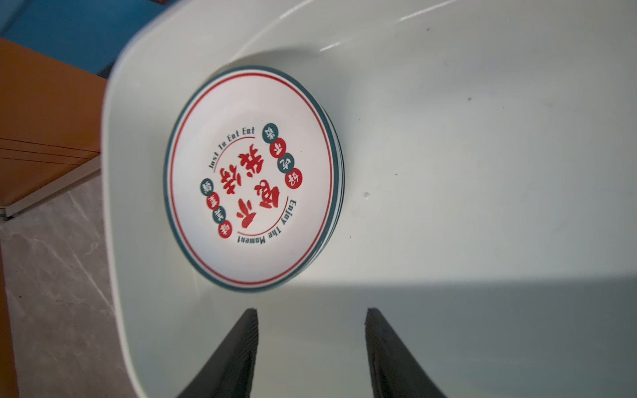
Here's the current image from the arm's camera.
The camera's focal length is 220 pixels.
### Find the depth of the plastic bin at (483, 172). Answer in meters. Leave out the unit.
0.175

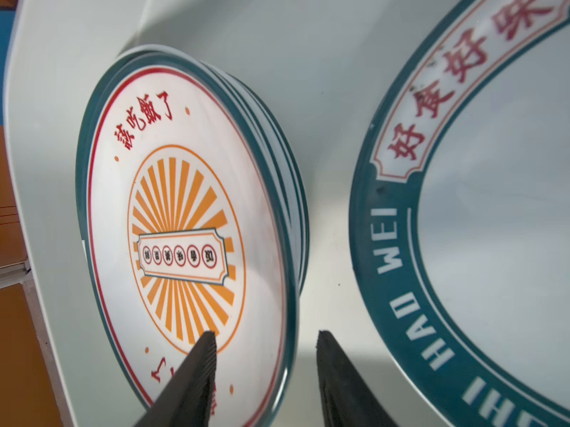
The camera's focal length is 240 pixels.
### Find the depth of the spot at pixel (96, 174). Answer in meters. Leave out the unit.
0.163

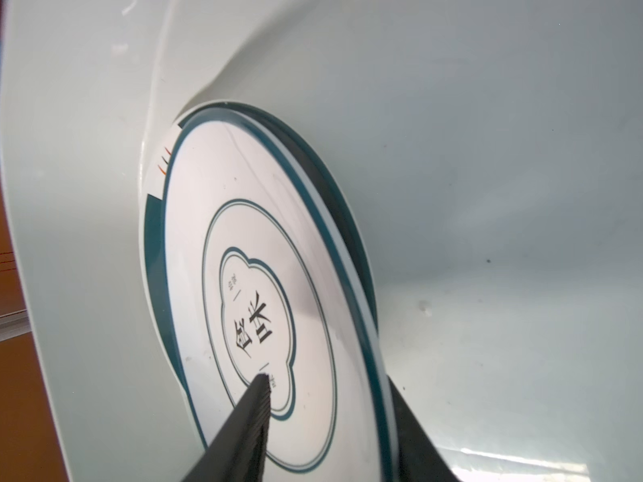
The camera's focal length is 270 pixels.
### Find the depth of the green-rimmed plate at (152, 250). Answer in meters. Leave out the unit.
0.201

